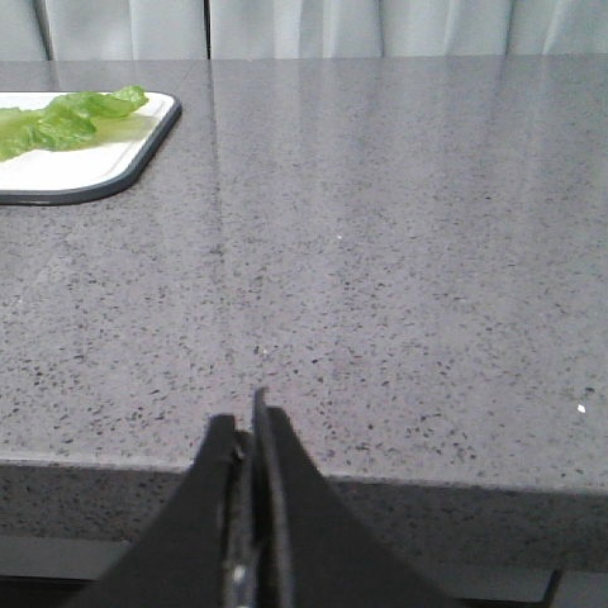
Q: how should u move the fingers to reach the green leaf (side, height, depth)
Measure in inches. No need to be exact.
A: left: 6 inches, up: 1 inch, forward: 14 inches
